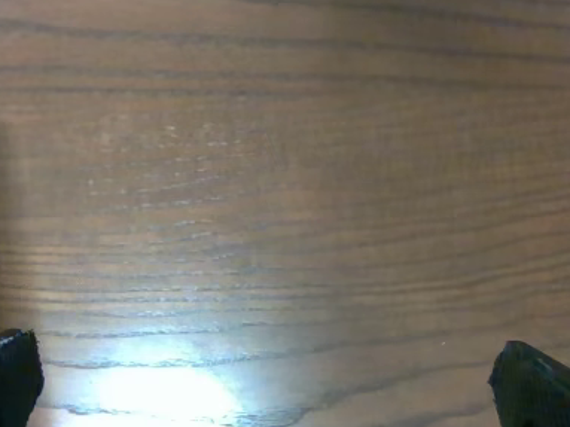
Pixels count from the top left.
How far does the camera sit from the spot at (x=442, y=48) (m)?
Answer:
0.247 meters
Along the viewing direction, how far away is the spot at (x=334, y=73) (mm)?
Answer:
249 millimeters
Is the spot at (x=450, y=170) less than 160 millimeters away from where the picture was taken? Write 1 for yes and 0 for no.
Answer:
0
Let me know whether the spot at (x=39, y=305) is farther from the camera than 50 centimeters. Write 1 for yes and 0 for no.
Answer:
0
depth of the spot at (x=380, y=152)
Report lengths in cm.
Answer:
25.1 centimeters
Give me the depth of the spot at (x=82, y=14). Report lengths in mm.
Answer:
250 millimeters
